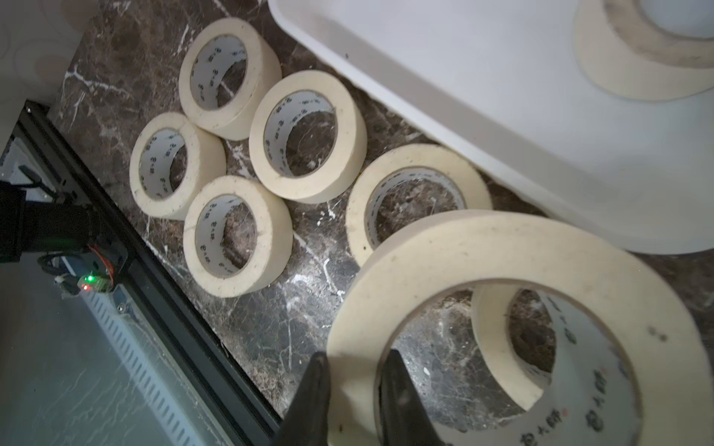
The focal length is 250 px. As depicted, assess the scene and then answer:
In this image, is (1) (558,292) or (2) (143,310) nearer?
(1) (558,292)

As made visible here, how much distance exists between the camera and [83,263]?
35.4 centimetres

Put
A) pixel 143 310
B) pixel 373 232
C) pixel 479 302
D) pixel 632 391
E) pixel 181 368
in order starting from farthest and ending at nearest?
pixel 143 310, pixel 181 368, pixel 373 232, pixel 479 302, pixel 632 391

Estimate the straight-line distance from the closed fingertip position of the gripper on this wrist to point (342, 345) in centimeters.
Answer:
1.9

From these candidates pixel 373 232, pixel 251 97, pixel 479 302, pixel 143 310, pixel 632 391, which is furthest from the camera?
pixel 143 310

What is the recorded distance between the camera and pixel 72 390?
0.363 meters

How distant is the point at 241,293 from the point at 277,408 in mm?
125

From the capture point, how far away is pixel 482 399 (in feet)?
0.682

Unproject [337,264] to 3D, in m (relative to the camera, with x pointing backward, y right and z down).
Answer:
(-0.255, -0.019, 0.041)

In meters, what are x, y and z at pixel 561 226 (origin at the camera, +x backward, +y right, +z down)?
(-0.072, 0.059, 0.001)

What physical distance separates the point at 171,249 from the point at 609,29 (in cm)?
46.7

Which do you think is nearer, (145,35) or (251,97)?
(251,97)

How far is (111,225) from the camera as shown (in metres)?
0.353

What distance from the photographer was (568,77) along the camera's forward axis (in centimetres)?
20.2

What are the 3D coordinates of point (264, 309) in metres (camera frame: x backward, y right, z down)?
(-0.278, -0.101, 0.092)

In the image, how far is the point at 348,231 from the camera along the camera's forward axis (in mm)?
214

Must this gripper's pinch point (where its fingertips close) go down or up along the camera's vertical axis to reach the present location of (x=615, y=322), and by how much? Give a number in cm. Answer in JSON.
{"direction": "up", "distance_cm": 2.4}

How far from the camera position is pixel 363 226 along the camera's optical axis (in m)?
0.210

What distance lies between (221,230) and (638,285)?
33.2 cm

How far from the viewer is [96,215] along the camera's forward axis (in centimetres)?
35.6

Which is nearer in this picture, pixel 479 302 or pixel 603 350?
pixel 603 350

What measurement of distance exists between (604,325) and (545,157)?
173 mm

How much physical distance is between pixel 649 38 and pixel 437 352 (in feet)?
0.800

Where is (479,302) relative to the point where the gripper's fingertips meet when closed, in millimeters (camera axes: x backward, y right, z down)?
(-85, 89, 4)

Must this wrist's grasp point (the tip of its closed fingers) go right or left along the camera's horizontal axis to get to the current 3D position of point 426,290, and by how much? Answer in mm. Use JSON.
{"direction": "right", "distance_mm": 22}

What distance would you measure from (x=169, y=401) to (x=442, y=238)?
396mm

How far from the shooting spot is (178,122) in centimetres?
28.8
